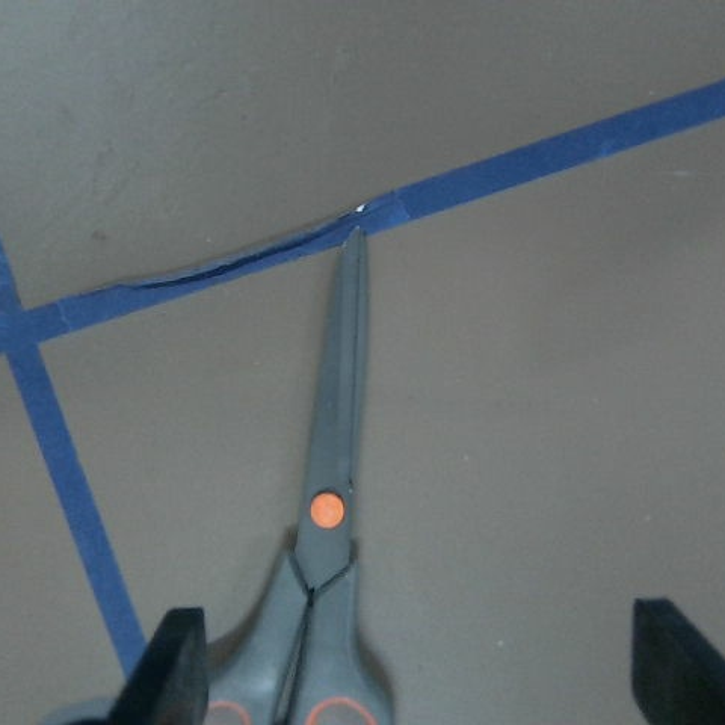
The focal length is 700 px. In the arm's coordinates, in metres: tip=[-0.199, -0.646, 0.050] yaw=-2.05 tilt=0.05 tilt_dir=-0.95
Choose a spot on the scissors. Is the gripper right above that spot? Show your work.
Scissors: at (296, 672)
Going straight down, the gripper lands at: (400, 546)
Offset right in the image ≈ -0.032 m
Offset up in the image ≈ -0.037 m
Image right, in the arm's axes = (cos(yaw), sin(yaw)) = (cos(-2.05), sin(-2.05)) = (-0.461, -0.887)
Image up, in the arm's axes = (-sin(yaw), cos(yaw)) = (0.887, -0.461)
Move = offset right × image right + offset up × image up = -0.032 × (-0.461, -0.887) + (-0.037) × (0.887, -0.461) = (-0.018, 0.045) m
Target = tip + move = (-0.199, -0.646) + (-0.018, 0.045) = (-0.217, -0.601) m
Distance to move = √((-0.018)² + 0.045²) = 0.048 m
Lined up (within 0.02 m)? 0.048 ≥ 0.02, so no
